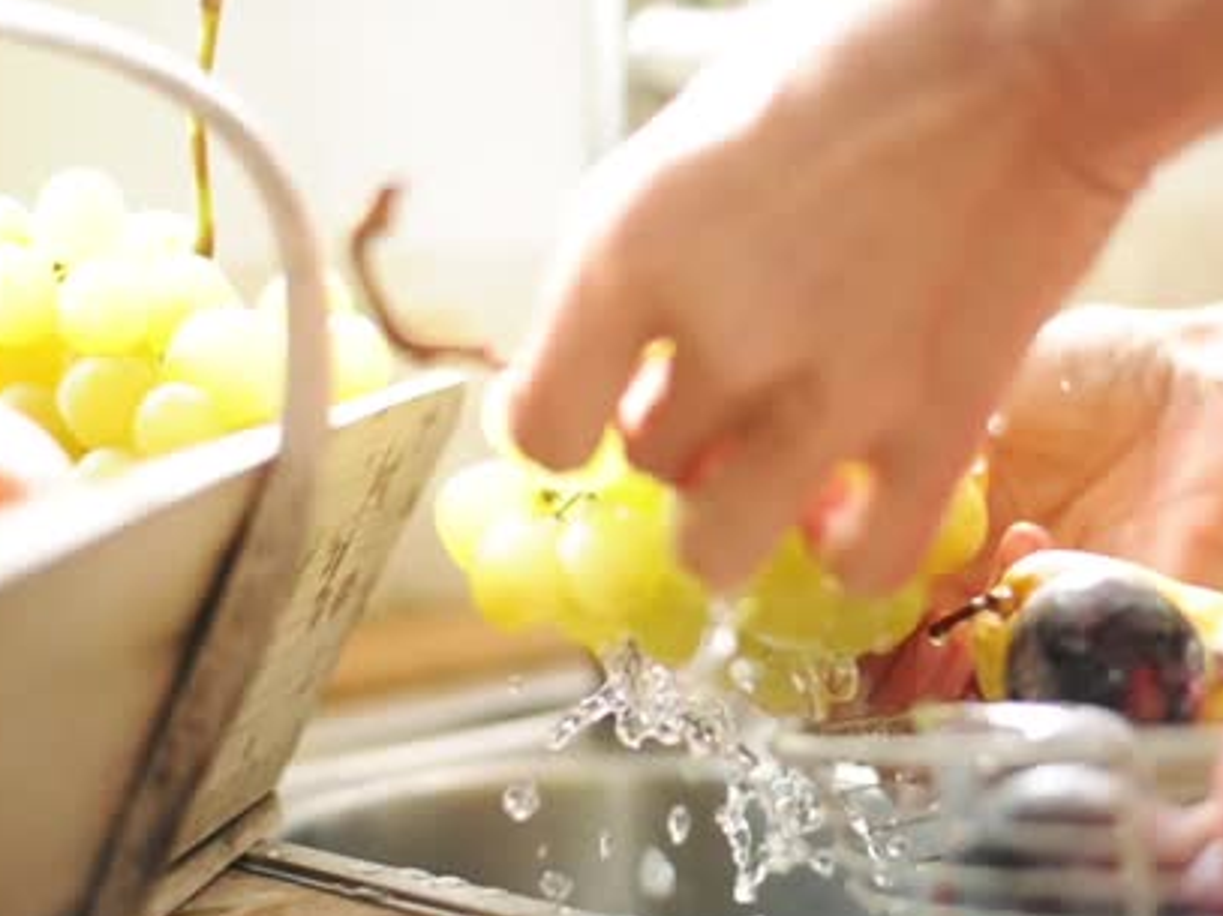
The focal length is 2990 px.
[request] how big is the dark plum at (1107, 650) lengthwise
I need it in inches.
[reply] approximately 1.9 inches
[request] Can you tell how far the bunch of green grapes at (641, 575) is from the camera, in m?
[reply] approximately 0.768 metres
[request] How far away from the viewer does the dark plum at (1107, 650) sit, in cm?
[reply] approximately 74.1 centimetres
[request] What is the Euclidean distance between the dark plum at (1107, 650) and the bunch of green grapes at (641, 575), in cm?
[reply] approximately 11.9 centimetres
